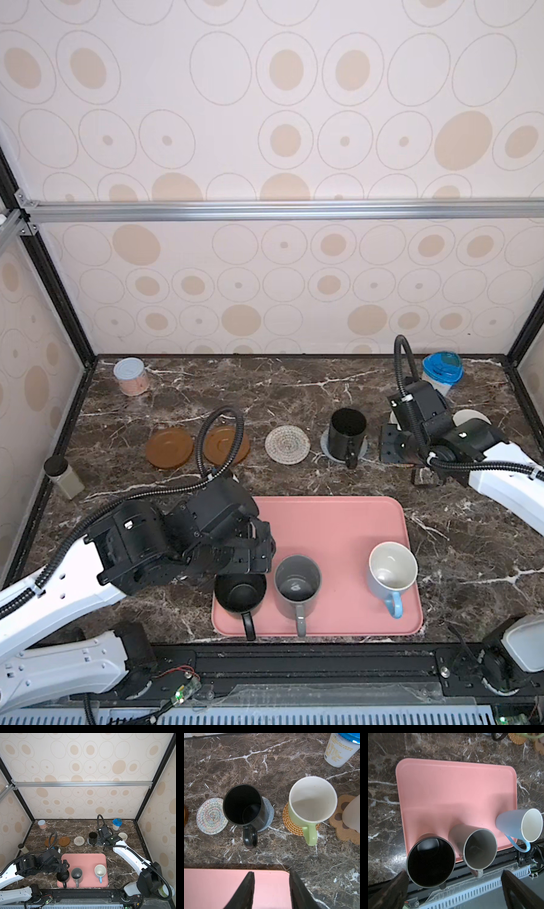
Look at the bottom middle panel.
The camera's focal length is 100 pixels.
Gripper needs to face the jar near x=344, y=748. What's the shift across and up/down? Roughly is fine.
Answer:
Right 7 inches / up 5 inches
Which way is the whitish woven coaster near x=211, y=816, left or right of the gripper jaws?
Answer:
Left
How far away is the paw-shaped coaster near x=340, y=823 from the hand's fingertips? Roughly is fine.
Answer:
10 inches
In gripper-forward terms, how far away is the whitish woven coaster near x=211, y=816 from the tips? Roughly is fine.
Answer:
8 inches
